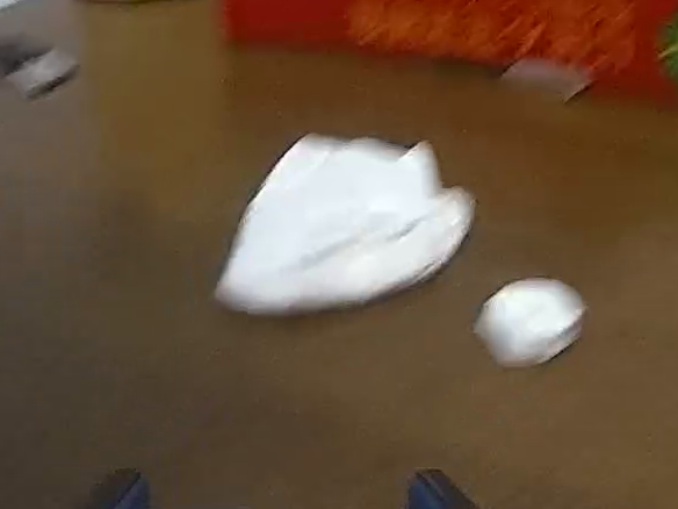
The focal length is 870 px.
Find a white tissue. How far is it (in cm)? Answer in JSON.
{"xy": [352, 221], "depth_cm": 30.2}
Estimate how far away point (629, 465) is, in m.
0.215
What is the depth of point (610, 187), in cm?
33.9
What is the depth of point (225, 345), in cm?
26.7
